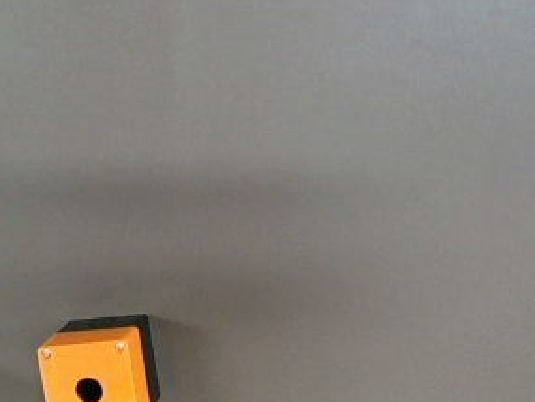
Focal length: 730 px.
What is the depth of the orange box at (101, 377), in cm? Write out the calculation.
Actual span ≈ 8.5 cm
Edge pixels: (44, 385), (154, 371)
Apparent span = √((154 − 44)² + (385 − 371)²) = 111 px
Depth = focal length × actual span / apparent span = 730 × 8.5 / 111 = 55.9 cm
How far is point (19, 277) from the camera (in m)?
0.613
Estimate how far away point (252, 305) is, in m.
0.613
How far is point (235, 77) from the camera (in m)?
0.585
